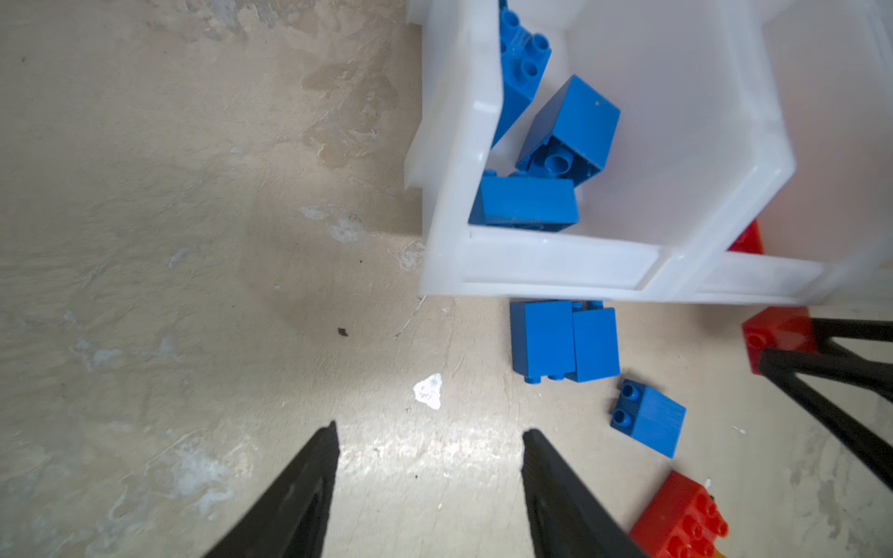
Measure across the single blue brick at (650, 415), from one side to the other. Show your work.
Physical size ~ 3.2 cm
Edges: (637, 440), (662, 394)
Size in the image = sqrt((662 - 637)**2 + (440 - 394)**2) = 52 px
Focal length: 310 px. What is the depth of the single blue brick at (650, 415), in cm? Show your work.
Distance from the camera = focal length * physical size / size in the image = 310 * 3.2 / 52 = 19.1 cm
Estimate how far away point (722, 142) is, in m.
0.121
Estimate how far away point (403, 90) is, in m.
0.176
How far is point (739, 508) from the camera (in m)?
0.232
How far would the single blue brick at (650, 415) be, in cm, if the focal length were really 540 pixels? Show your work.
Distance from the camera = focal length * physical size / size in the image = 540 * 3.2 / 52 = 33.2 cm
